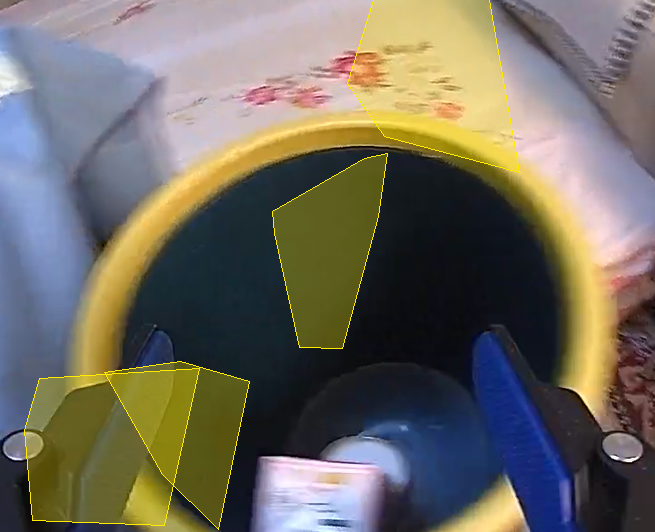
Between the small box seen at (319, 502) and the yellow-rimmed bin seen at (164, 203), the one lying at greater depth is the yellow-rimmed bin.
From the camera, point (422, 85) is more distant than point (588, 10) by 29.5 cm.
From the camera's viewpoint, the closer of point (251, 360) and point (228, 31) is point (251, 360).
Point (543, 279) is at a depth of 23.7 cm.
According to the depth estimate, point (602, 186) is 79.9 cm from the camera.
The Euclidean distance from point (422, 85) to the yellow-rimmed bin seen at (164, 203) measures 86.1 cm.
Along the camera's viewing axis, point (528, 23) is 100.5 cm out.
